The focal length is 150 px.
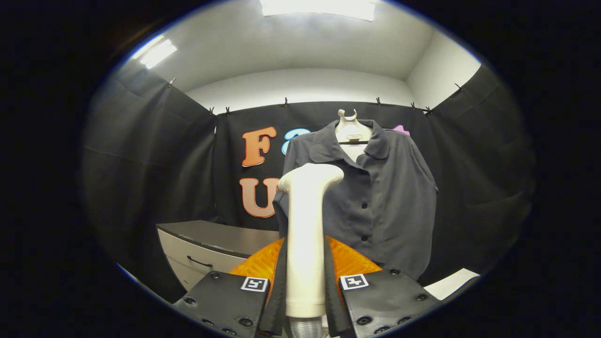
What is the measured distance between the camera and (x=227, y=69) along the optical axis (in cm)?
162.2

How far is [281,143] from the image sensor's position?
111.1 centimetres

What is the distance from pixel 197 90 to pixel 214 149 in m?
1.993

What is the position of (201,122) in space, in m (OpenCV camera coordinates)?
(-0.843, -0.495, 0.992)

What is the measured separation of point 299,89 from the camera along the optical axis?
5.386 feet

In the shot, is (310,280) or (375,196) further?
(375,196)

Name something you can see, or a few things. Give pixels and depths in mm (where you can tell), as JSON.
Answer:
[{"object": "pale hanger", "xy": [351, 126]}, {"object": "low cabinet", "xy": [206, 251], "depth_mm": 357}, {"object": "dark grey short-sleeved button shirt", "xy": [380, 197], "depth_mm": 353}, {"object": "cream-white garment steamer", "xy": [306, 225], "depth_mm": 121}]

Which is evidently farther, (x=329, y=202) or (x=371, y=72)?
(x=371, y=72)

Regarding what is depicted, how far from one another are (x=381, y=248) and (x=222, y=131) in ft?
4.663

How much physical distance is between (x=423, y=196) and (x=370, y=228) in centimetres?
18.0

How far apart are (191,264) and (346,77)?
8.447 feet

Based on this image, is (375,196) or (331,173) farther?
(375,196)

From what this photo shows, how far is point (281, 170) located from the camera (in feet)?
3.503

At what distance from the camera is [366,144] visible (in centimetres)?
41.5

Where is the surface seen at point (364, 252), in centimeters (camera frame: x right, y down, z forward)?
(15.0, 22.1, 31.7)

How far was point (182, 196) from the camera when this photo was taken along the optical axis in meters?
0.761

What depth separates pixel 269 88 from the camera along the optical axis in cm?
166.4

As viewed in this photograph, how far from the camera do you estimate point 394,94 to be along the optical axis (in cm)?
159.8
